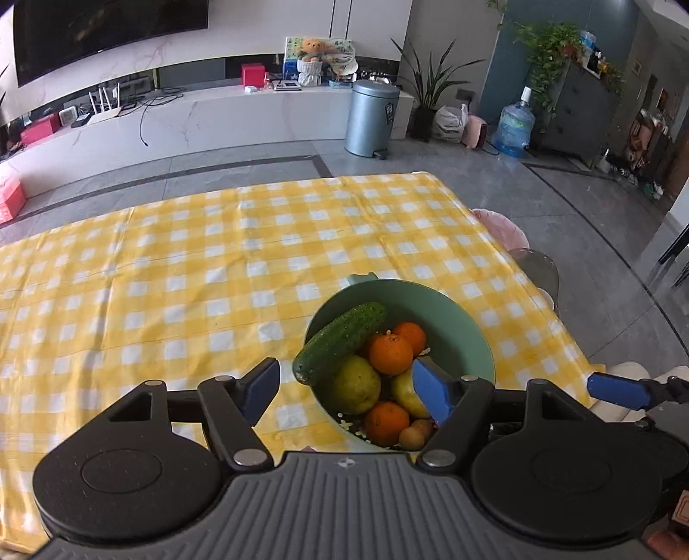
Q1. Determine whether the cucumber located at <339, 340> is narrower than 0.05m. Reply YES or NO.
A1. YES

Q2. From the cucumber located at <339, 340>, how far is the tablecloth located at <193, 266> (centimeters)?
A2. 28.6cm

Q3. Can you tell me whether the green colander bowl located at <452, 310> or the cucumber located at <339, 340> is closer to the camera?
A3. the cucumber

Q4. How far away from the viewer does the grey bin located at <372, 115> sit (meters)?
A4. 1.453m

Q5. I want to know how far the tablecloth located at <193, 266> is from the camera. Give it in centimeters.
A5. 44.1cm

